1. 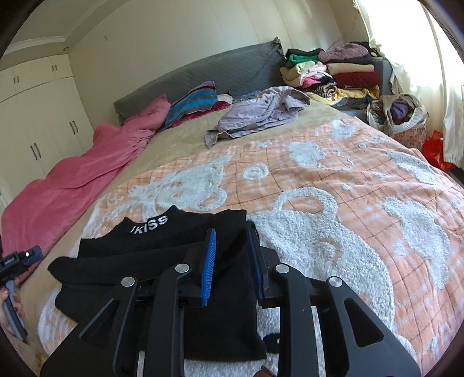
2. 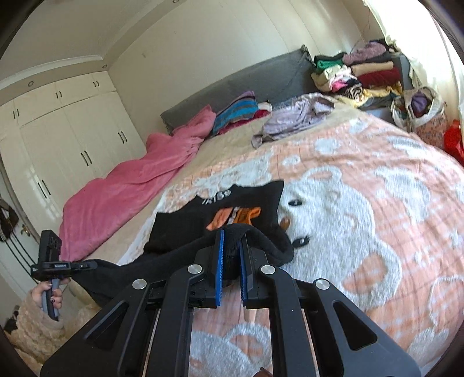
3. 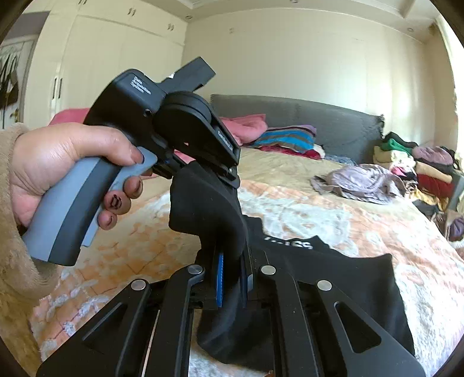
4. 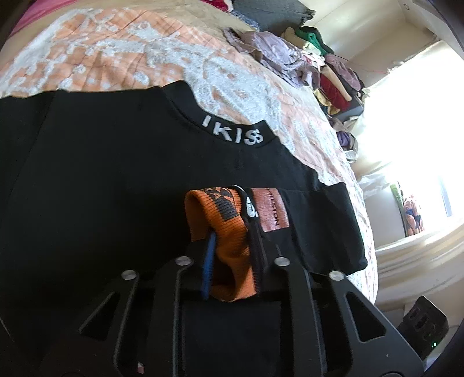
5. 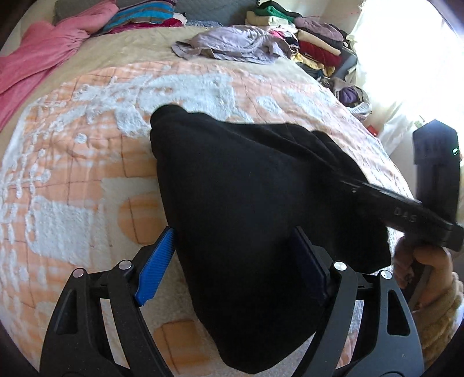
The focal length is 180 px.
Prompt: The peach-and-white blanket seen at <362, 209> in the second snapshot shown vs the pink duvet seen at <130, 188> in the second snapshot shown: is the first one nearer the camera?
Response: Yes.

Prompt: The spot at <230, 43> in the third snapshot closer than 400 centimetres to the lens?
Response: Yes.

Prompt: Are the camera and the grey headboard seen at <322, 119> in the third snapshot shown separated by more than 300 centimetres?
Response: No.

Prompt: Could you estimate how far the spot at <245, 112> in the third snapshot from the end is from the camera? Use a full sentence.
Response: Along the camera's viewing axis, the spot at <245, 112> in the third snapshot from the end is 207.1 centimetres out.

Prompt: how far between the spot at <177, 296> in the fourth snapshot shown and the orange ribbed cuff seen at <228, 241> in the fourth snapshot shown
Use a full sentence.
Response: The estimated distance from the orange ribbed cuff seen at <228, 241> in the fourth snapshot shown to the spot at <177, 296> in the fourth snapshot shown is 4.8 centimetres.

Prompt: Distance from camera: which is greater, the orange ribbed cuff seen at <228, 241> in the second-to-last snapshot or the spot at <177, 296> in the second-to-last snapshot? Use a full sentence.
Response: Between the orange ribbed cuff seen at <228, 241> in the second-to-last snapshot and the spot at <177, 296> in the second-to-last snapshot, the more distant from the lens is the orange ribbed cuff seen at <228, 241> in the second-to-last snapshot.

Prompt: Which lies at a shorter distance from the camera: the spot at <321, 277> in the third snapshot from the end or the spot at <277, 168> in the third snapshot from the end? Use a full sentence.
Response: Looking at the spot at <321, 277> in the third snapshot from the end and the spot at <277, 168> in the third snapshot from the end, what sits nearer the lens is the spot at <321, 277> in the third snapshot from the end.

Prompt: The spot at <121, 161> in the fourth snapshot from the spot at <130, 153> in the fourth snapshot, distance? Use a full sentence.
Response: As the crow flies, the spot at <121, 161> in the fourth snapshot to the spot at <130, 153> in the fourth snapshot is 0.9 centimetres.

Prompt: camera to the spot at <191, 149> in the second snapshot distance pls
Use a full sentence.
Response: The picture puts the spot at <191, 149> in the second snapshot at a depth of 146.5 centimetres.

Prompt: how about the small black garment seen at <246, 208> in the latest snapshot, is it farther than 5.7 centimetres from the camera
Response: Yes.

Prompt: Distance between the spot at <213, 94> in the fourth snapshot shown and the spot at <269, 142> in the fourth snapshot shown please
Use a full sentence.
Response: The 3D distance between the spot at <213, 94> in the fourth snapshot shown and the spot at <269, 142> in the fourth snapshot shown comes to 10.4 centimetres.

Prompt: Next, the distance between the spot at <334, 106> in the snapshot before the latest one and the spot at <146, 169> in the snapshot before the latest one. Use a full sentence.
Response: From the spot at <334, 106> in the snapshot before the latest one to the spot at <146, 169> in the snapshot before the latest one it is 194.8 centimetres.

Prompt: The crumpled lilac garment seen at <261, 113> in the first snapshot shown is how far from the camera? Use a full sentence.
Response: The crumpled lilac garment seen at <261, 113> in the first snapshot shown has a depth from the camera of 69.9 centimetres.

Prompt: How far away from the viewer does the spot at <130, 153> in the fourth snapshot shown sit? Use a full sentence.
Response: The picture puts the spot at <130, 153> in the fourth snapshot shown at a depth of 11.0 centimetres.

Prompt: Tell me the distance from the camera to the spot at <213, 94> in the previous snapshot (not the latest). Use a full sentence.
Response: The spot at <213, 94> in the previous snapshot (not the latest) appears at a camera distance of 22.8 centimetres.

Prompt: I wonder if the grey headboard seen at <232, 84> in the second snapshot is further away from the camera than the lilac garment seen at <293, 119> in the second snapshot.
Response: Yes.

